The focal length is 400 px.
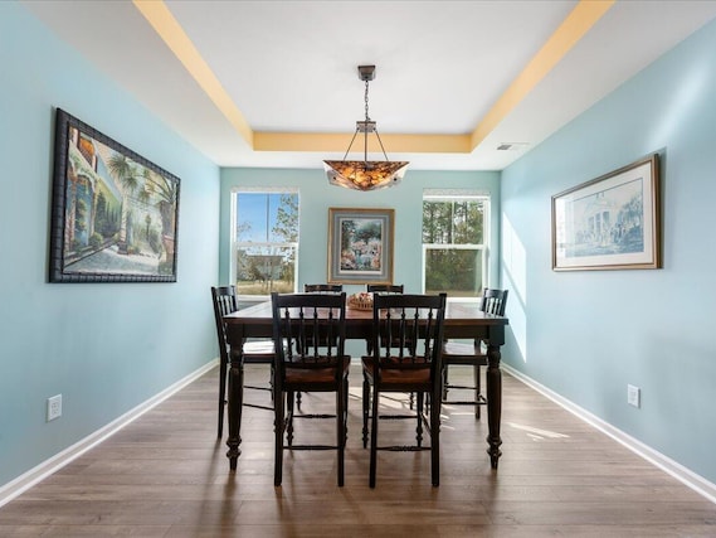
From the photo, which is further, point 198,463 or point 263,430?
point 263,430

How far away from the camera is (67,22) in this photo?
2.03 metres

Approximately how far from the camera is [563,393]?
3317mm

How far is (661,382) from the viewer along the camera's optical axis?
228cm

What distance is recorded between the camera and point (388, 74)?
9.69 ft

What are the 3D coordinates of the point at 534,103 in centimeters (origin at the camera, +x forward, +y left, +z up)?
(297, -132, 123)

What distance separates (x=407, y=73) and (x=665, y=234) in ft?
6.51

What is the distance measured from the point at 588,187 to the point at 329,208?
2813 millimetres

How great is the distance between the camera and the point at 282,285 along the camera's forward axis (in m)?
4.95

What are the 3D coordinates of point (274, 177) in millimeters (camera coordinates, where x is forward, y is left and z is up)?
(4891, 1015, 1126)

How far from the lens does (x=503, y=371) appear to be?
4.52m

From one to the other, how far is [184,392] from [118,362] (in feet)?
2.97

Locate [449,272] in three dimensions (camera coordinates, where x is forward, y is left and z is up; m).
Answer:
(4.96, -1.15, -0.05)

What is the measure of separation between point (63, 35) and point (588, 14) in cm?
278

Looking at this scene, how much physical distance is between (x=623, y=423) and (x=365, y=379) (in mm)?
1711

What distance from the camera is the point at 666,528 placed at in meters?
1.70

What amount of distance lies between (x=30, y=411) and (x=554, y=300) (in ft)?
12.3

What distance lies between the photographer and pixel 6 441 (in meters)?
1.89

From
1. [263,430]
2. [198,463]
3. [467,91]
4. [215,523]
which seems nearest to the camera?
[215,523]

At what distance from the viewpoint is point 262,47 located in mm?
2620

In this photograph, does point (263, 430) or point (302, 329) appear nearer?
point (302, 329)

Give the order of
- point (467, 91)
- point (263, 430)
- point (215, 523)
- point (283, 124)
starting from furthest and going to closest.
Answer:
1. point (283, 124)
2. point (467, 91)
3. point (263, 430)
4. point (215, 523)

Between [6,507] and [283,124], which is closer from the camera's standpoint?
[6,507]
